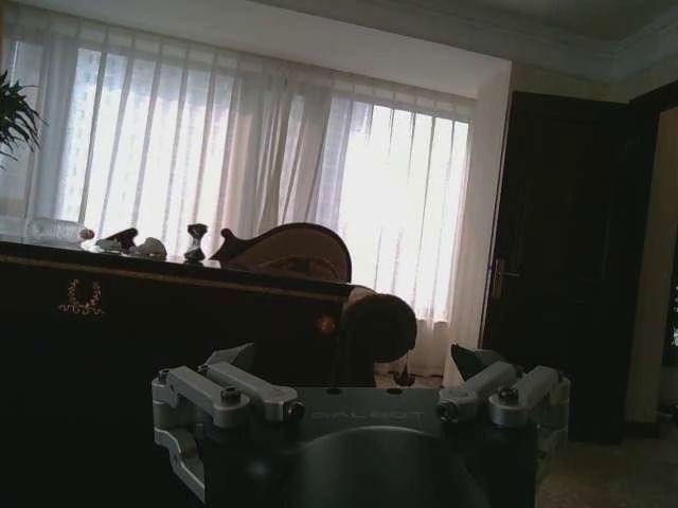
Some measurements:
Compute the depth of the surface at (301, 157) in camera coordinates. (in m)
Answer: 3.21 m
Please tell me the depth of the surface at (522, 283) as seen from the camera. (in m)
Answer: 2.38 m
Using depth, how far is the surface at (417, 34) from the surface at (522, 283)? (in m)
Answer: 1.57 m
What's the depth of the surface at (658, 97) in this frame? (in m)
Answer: 2.31 m
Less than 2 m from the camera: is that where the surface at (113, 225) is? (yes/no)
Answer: no
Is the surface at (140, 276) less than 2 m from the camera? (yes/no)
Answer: yes
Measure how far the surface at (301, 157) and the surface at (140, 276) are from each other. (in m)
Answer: 2.47 m
